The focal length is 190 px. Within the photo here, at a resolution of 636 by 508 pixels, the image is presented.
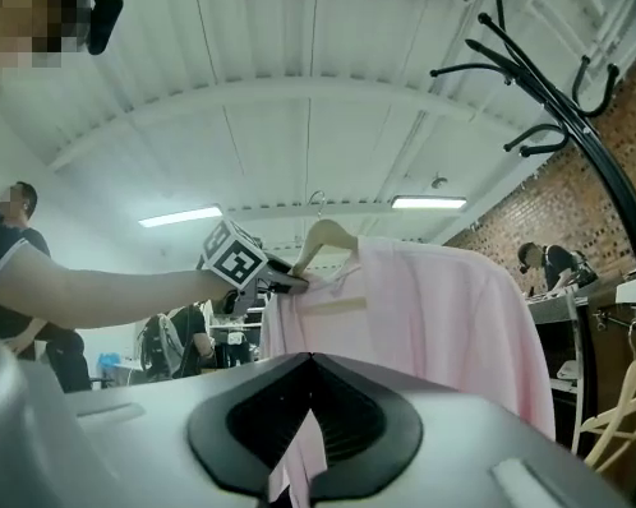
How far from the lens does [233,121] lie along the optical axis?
4.871ft

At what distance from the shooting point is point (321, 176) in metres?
2.32

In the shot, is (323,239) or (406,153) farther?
(406,153)

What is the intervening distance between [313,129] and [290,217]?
1319 millimetres

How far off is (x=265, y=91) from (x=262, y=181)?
120.1 cm

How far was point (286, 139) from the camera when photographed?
5.793 feet

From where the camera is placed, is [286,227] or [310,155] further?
[286,227]

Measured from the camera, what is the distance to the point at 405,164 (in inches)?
86.21

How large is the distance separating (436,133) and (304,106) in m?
1.43

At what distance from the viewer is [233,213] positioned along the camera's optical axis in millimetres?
2701

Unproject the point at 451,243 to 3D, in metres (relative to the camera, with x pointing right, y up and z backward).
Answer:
(2.613, 0.231, -3.367)

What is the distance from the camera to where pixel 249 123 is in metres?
1.53

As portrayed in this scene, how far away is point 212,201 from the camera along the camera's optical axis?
2442 mm

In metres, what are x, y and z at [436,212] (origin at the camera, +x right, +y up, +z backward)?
(2.054, 0.735, -3.047)

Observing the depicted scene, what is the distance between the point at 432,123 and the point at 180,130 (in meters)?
2.49

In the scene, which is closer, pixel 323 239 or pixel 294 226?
pixel 323 239

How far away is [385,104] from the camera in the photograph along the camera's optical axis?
146.9 centimetres

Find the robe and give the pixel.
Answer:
(431, 315)
